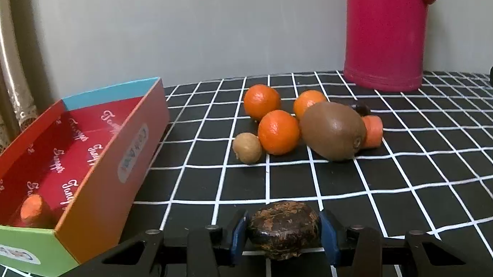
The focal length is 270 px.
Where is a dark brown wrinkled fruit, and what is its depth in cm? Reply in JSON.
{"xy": [282, 232], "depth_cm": 12.9}
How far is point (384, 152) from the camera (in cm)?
24.8
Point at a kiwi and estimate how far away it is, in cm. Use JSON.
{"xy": [333, 131], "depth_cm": 22.0}
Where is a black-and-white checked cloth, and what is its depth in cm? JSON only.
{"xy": [429, 190], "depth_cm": 20.1}
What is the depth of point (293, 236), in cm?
12.8
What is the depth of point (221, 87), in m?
0.41
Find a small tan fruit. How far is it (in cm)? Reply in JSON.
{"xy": [247, 148], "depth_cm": 23.2}
